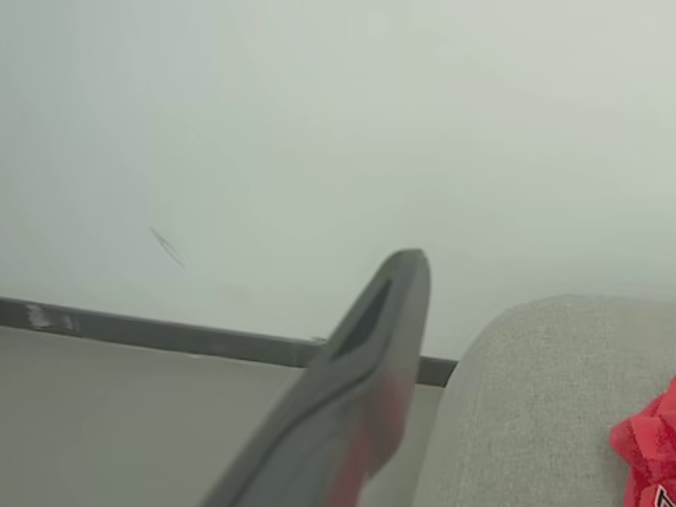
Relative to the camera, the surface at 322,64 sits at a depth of 81.4 cm.
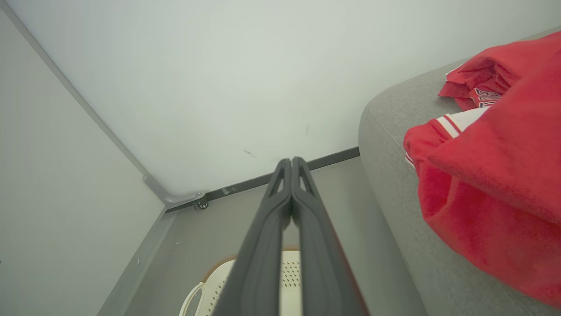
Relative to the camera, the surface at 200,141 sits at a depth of 95.3 cm.
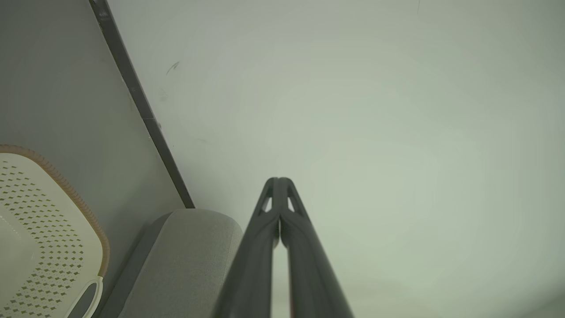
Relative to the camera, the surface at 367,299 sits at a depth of 131.8 cm.
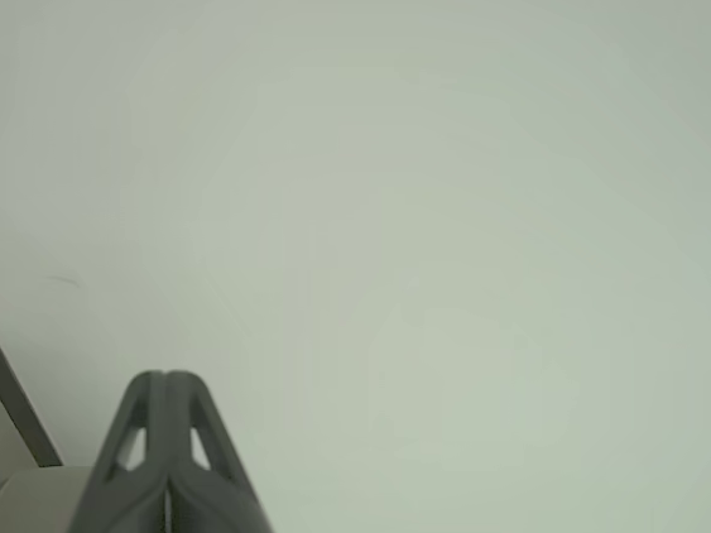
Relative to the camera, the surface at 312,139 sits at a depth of 76.7 cm.
